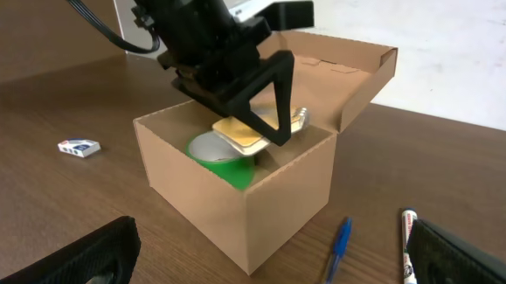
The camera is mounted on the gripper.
Input: From the camera's view, would pushing the blue pen at [340, 245] on its left side make it slide toward the tape roll at [227, 165]?
Output: no
Input: To keep the blue pen at [340, 245] in view, which half of the photo should you cover, the right or left?
Output: left
